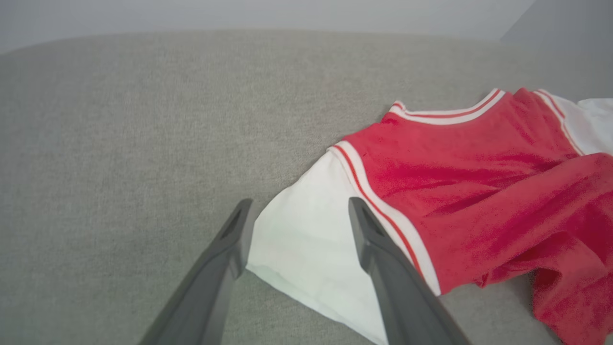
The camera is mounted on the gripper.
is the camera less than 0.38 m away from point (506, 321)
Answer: yes
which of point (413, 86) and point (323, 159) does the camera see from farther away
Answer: point (413, 86)
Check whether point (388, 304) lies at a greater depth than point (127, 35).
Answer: no
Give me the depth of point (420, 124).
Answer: About 0.248 m.
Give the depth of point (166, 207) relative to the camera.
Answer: Point (166, 207) sits about 0.186 m away.
